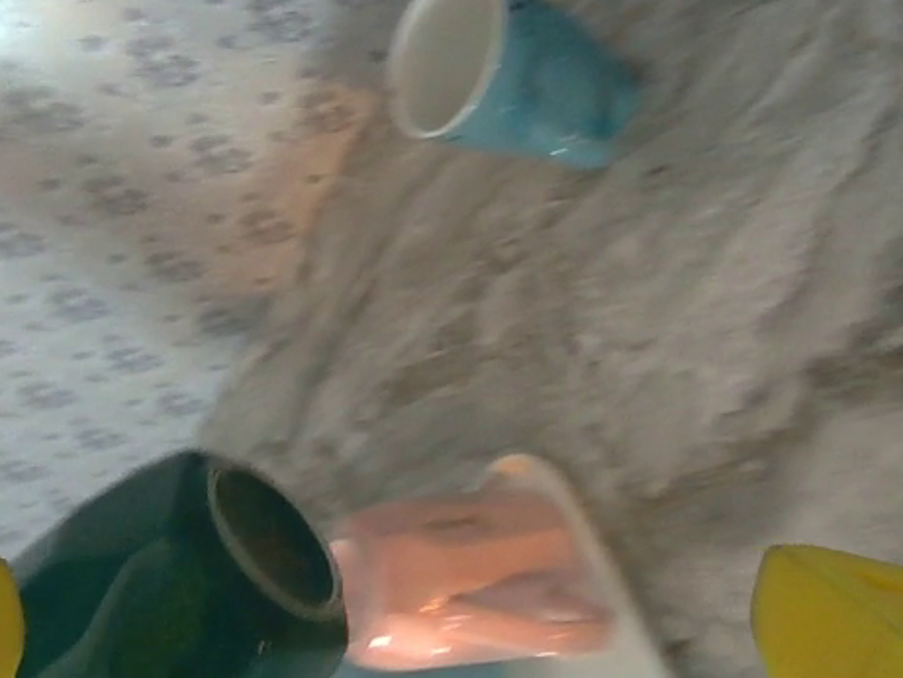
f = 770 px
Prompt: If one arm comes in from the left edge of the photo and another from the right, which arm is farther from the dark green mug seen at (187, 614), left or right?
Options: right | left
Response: right

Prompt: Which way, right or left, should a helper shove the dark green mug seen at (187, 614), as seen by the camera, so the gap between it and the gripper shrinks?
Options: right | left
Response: right

